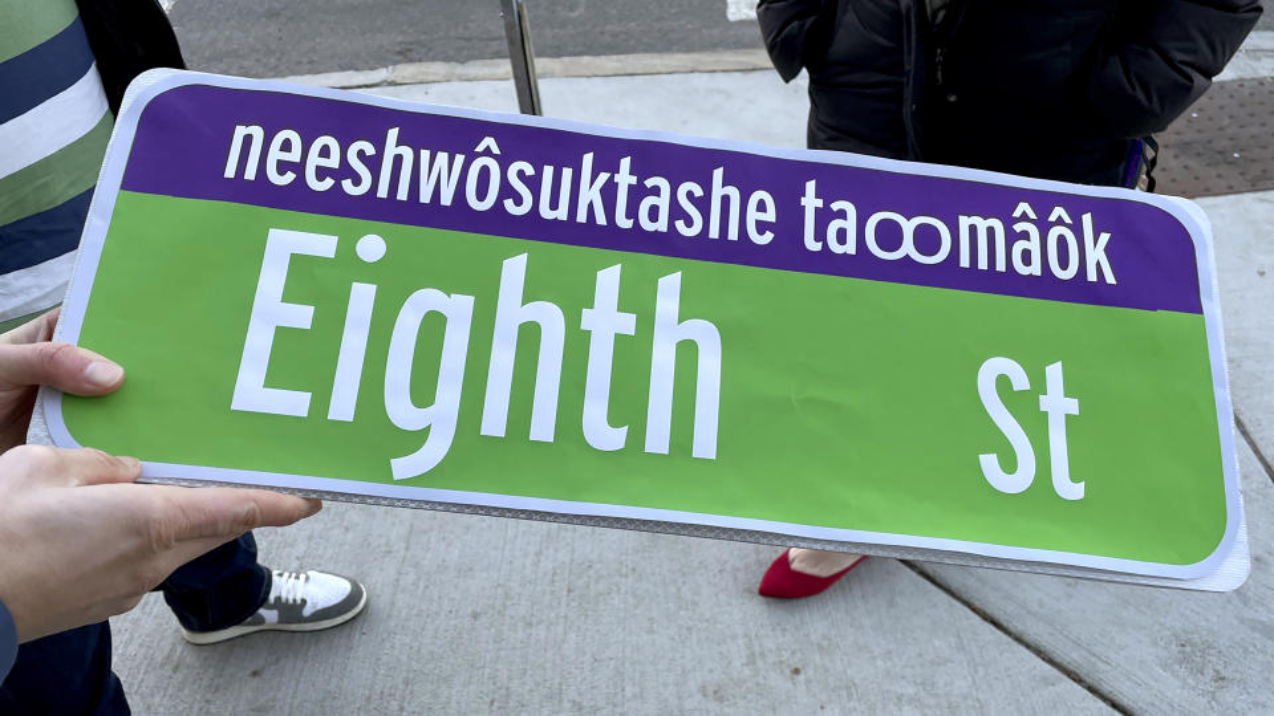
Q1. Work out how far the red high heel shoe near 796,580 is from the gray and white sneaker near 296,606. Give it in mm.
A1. 665 mm

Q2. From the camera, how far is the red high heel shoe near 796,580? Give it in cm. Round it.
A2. 156 cm

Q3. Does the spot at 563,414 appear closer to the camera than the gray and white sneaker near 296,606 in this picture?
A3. yes

